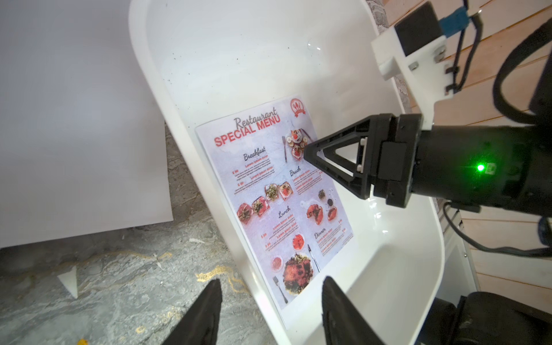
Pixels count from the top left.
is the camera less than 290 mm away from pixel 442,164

yes

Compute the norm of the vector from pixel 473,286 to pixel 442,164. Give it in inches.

roughly 21.5 in

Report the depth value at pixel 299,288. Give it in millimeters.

roughly 217 mm

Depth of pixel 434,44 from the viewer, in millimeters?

roughly 144 mm

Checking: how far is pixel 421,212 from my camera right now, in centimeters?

roughly 24.9 cm

